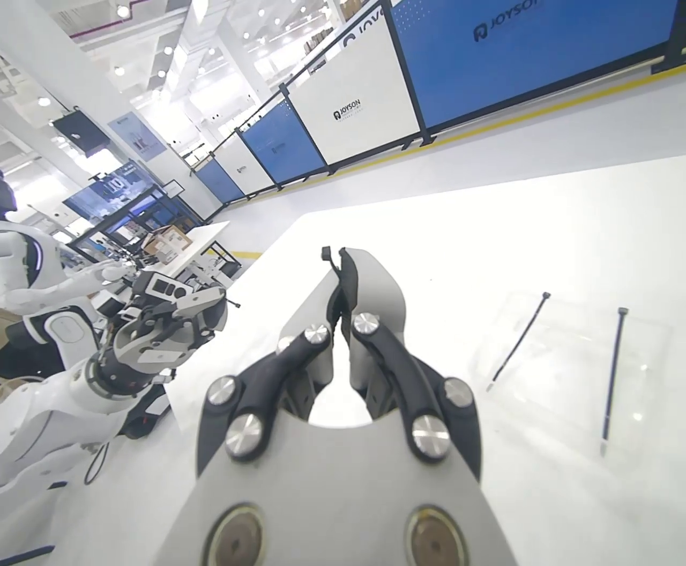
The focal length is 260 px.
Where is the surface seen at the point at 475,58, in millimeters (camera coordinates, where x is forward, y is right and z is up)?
(1754, 932, 1541)

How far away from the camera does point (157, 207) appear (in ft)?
13.32

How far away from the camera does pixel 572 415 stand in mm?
182

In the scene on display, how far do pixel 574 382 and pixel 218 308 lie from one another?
0.35 meters

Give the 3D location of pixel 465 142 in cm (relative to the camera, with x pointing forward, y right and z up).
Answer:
(192.5, 94.4, 102.2)

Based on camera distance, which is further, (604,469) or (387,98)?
(387,98)

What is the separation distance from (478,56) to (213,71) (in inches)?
215.93

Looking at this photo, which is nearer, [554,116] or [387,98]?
[554,116]

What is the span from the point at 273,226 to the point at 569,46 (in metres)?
2.77

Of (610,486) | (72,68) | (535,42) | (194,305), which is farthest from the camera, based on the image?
(72,68)

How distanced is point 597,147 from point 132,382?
1.96 meters

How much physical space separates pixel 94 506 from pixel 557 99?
3.79 meters

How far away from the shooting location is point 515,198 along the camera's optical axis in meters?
0.36

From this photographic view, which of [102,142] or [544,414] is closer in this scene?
[544,414]

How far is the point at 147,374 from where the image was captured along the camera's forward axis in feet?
0.91

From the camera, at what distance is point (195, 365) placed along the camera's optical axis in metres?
0.48

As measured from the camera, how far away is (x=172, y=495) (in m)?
1.12

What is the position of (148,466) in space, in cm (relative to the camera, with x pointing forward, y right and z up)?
(131.1, -110.8, -108.6)

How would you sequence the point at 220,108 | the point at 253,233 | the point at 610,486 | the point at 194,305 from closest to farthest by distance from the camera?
the point at 610,486
the point at 194,305
the point at 253,233
the point at 220,108

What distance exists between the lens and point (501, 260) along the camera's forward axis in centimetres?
30.4

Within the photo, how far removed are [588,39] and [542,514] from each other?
2.42 meters

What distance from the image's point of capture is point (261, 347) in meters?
0.42

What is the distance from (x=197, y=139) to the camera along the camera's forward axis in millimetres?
5349
